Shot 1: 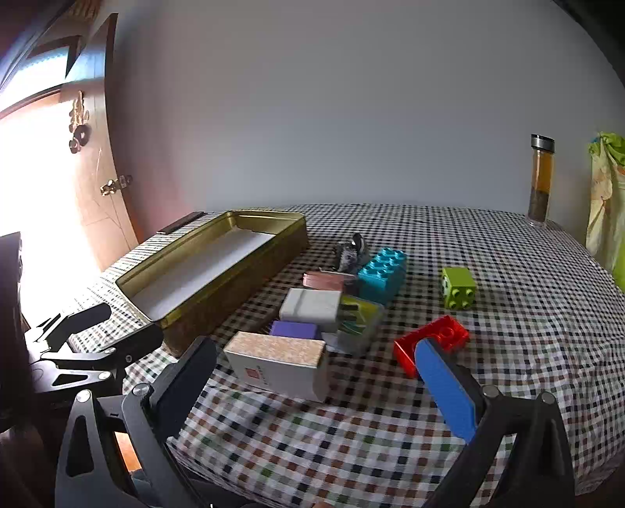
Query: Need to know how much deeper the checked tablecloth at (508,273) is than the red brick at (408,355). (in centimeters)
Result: Approximately 9.1 cm.
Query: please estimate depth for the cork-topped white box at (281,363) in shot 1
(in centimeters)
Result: Approximately 14.4 cm.
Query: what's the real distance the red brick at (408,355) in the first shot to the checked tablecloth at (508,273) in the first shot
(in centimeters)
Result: Approximately 22.6 cm.
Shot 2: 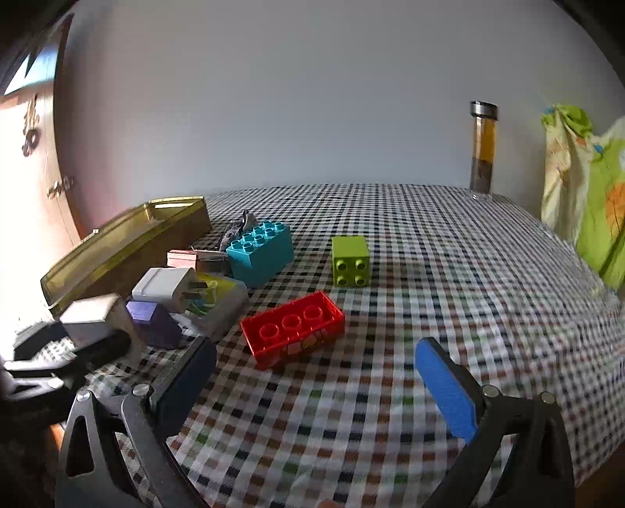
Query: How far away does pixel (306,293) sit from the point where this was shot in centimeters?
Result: Approximately 20.6 cm.
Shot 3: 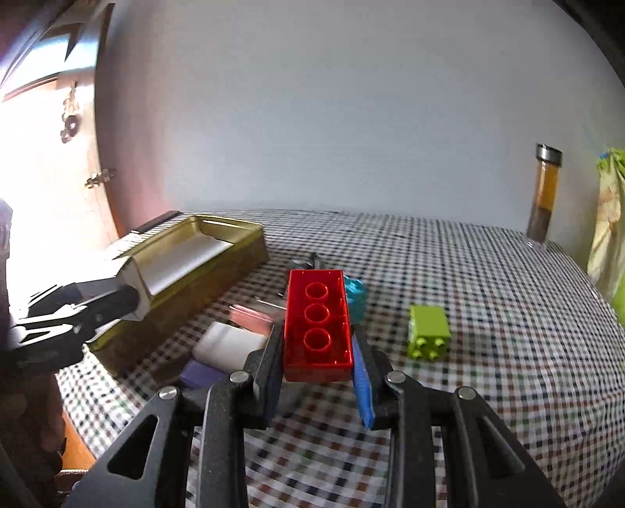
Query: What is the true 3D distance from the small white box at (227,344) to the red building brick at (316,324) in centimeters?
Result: Approximately 8.1 cm.
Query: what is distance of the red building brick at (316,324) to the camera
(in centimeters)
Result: Approximately 11.2 cm.
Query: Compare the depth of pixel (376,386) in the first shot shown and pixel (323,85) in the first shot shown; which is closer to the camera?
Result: Pixel (376,386) in the first shot shown.
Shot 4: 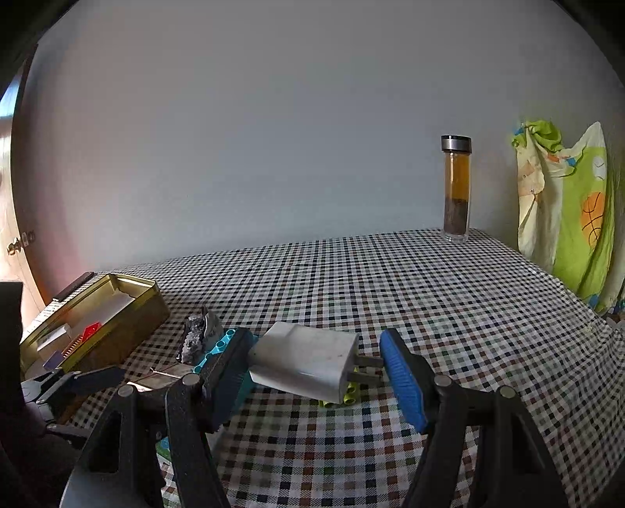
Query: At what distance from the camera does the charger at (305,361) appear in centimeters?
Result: Approximately 9.8 cm.
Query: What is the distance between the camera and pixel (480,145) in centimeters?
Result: Approximately 40.4 cm.
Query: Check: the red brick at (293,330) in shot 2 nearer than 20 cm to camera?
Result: Yes.
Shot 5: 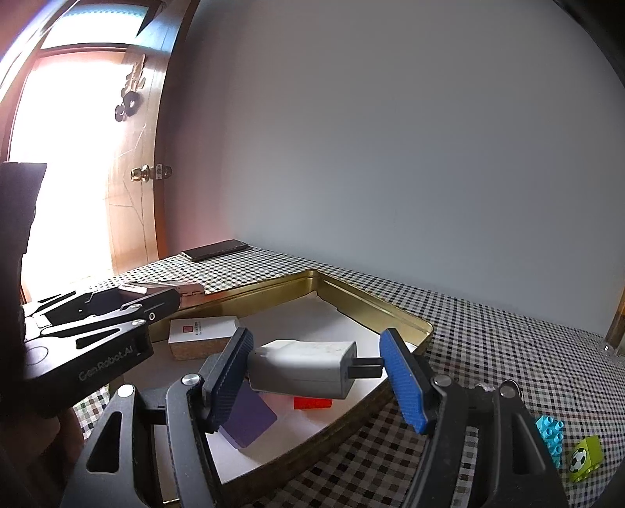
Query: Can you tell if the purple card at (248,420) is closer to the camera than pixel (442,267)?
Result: Yes.
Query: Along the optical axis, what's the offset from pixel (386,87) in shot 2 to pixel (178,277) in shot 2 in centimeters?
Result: Approximately -23.4 cm.
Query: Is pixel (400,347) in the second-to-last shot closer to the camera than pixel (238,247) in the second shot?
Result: Yes.
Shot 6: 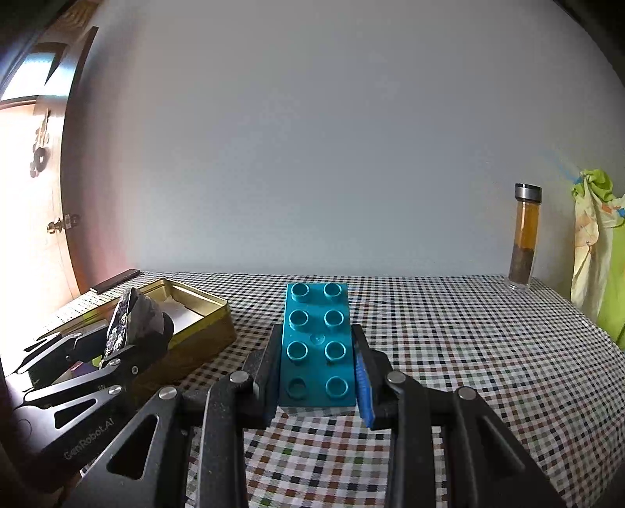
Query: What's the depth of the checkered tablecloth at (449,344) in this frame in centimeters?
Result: Approximately 25.1 cm.
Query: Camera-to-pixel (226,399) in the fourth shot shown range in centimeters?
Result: Approximately 7.2 cm.
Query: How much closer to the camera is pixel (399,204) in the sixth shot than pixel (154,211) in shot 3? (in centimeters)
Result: 33.3 cm.
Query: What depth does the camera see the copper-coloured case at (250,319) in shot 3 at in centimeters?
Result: Approximately 17.5 cm.
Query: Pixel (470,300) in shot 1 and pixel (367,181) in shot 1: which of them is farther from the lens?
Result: Pixel (367,181) in shot 1.
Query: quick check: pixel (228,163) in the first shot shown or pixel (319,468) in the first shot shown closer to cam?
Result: Pixel (319,468) in the first shot shown.
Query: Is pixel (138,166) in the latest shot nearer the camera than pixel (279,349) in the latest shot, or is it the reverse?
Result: Pixel (279,349) in the latest shot.
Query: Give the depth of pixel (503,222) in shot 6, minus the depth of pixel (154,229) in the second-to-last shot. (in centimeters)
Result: -30.8 cm.
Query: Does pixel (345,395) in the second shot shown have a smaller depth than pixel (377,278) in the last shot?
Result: Yes.
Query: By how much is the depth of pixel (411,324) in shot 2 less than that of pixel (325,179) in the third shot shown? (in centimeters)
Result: 34.3 cm.
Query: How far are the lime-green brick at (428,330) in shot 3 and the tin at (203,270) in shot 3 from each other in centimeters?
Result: Approximately 23.5 cm.
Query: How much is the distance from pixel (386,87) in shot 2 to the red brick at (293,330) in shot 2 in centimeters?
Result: Approximately 51.3 cm.
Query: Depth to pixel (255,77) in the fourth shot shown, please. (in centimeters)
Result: Approximately 34.8 cm.
